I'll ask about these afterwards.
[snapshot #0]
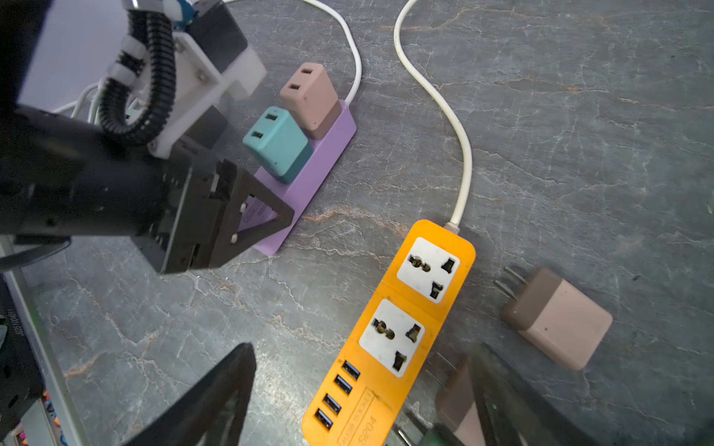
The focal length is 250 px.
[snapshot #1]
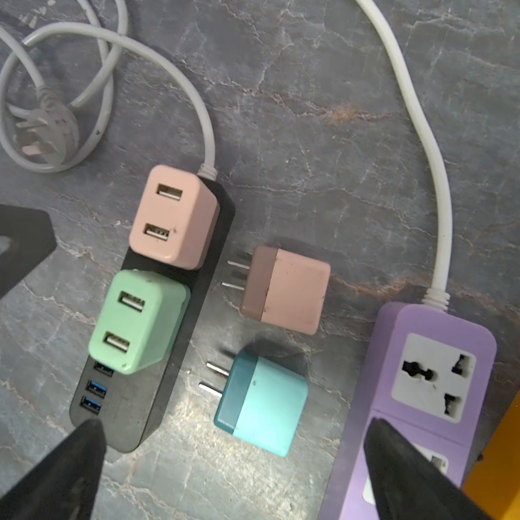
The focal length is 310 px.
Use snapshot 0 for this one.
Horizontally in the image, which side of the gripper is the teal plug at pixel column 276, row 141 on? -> left
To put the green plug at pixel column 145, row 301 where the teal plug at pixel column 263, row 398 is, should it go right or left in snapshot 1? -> right
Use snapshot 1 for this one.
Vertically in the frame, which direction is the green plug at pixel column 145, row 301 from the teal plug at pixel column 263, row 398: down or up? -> up
